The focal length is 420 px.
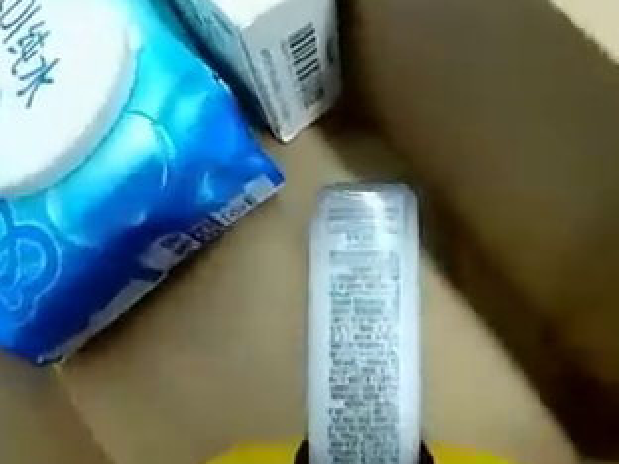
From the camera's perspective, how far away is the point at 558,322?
101 mm

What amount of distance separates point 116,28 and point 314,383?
0.102m

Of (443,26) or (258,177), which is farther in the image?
(258,177)

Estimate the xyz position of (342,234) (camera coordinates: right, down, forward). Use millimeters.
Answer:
(8, 1, 104)

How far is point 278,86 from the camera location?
0.357 ft

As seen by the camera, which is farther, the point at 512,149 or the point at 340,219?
the point at 340,219

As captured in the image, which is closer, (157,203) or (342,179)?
(157,203)

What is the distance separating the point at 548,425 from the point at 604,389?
0.025m

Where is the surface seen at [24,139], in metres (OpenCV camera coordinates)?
(-0.070, -0.023, 0.083)

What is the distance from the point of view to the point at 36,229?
0.287 ft

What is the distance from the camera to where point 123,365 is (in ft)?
0.415

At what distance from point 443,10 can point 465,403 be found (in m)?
0.109

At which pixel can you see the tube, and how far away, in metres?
[366, 351], 0.097 metres

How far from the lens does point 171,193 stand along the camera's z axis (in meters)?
0.096

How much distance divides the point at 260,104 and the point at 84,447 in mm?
125

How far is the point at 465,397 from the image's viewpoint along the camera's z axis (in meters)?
0.116

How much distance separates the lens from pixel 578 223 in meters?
0.072

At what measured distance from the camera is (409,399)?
9.4 centimetres
